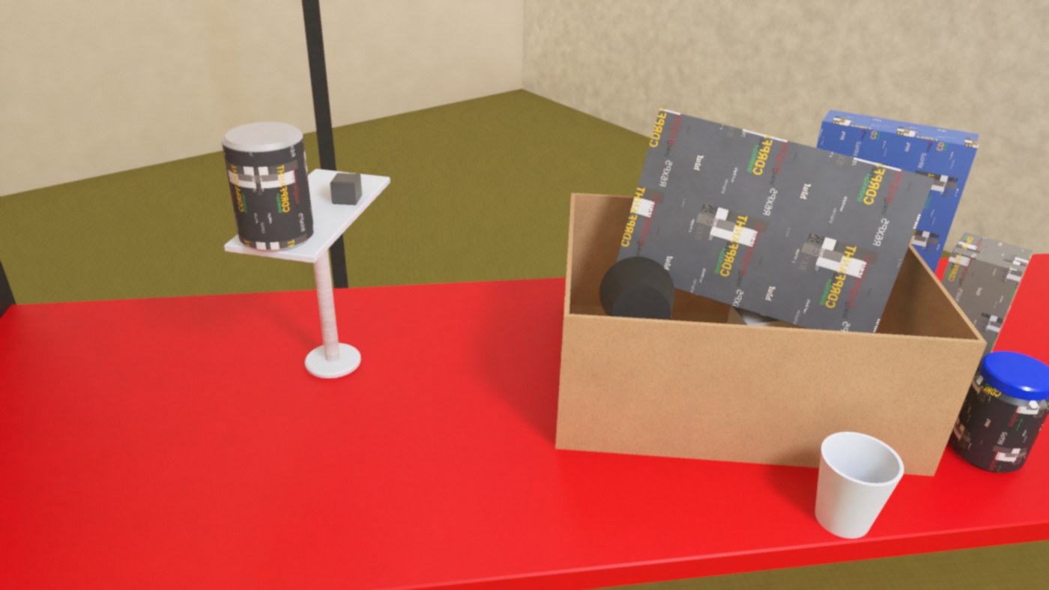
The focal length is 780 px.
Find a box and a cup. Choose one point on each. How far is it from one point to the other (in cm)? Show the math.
Box: pixel (773, 223), depth ≈ 89.5 cm
Cup: pixel (638, 290), depth ≈ 84.2 cm
Offset in the image plane ≈ 18.0 cm
Depth offset = 89.5 − 84.2 = 5.3 cm
Distance = √(offset in the image plane² + depth offset²) = √(18.0² + 5.3²) = 18.8 cm
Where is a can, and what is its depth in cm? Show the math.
Location: (269, 186)
Opposite edges: (259, 122), (280, 251)
Span in pixels = √((280 − 259)² + (251 − 122)²) = 131 px
Physical span ≈ 12.4 cm
Depth = focal length × physical span / span in pixels = 780 × 12.4 / 131 = 73.8 cm
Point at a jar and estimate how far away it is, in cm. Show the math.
Location: (1002, 412)
Opposite edges: (981, 469), (1026, 356)
Span in pixels = √((1026 − 981)² + (469 − 356)²) = 122 px
Physical span ≈ 12.8 cm
Depth = focal length × physical span / span in pixels = 780 × 12.8 / 122 = 81.8 cm
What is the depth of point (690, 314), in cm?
108.3
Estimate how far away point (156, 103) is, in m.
3.694
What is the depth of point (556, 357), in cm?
99.3
